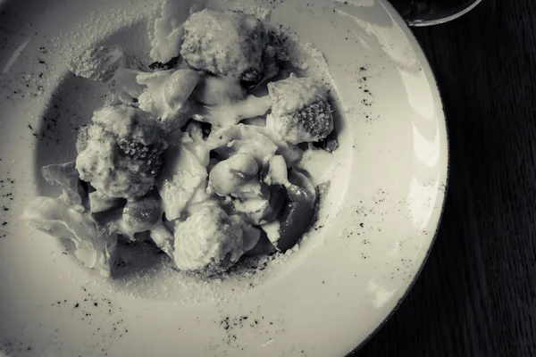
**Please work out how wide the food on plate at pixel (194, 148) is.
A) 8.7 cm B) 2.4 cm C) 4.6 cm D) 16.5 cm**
D

